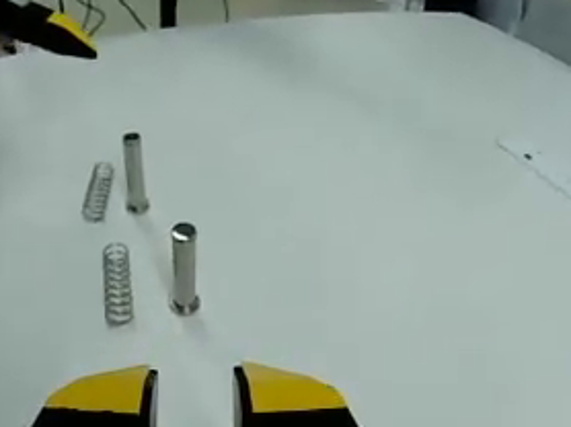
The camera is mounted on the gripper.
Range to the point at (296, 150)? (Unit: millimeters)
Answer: Estimated at 380 mm.
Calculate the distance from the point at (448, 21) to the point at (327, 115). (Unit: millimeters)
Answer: Around 731 mm.
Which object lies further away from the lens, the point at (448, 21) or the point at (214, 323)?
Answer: The point at (448, 21) lies farther out.
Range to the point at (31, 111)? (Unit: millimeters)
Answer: Looks like 380 mm.
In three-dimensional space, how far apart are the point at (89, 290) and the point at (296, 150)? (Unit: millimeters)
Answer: Close to 217 mm.
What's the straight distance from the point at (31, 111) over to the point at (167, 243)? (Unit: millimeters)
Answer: Around 244 mm, point to point.
